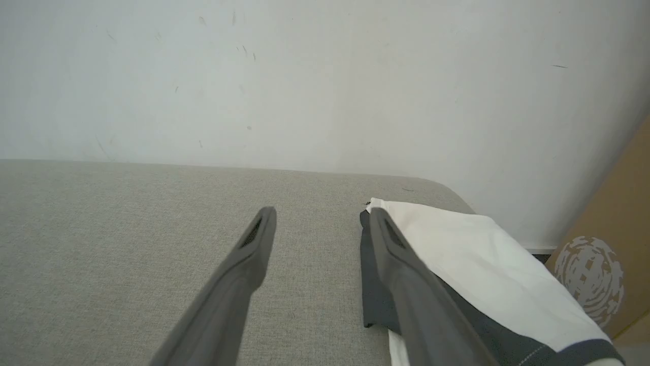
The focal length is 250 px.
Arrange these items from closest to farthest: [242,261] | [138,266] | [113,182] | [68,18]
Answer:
1. [242,261]
2. [138,266]
3. [113,182]
4. [68,18]

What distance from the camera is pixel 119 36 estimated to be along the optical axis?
49.7 cm

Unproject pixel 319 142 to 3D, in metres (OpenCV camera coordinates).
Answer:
(-0.006, -0.094, 0.603)

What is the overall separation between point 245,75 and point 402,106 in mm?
347

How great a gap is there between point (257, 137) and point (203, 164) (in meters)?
0.166

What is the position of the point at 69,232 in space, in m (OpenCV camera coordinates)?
(-0.295, 0.059, 0.283)

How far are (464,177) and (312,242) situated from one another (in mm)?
515

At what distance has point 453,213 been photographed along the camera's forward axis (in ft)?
1.130

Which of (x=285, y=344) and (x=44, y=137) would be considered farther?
(x=44, y=137)

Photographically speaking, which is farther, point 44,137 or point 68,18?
point 44,137

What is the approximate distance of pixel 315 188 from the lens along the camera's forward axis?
1.394ft

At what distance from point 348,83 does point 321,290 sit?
430 mm

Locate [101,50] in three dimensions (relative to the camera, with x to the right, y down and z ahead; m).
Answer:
(-0.466, -0.278, 0.511)

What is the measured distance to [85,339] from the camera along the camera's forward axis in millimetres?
188

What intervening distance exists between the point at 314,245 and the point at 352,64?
1.278 ft

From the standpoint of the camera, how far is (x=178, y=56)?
1.690ft

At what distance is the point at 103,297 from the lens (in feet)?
0.717

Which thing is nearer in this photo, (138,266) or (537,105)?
(138,266)

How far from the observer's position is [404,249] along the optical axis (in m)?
0.087

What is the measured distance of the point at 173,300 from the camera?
0.223 metres

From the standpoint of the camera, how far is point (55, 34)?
49.6 cm

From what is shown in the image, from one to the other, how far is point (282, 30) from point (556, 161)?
0.721 metres

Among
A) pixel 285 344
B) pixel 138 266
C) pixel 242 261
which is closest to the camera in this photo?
pixel 242 261
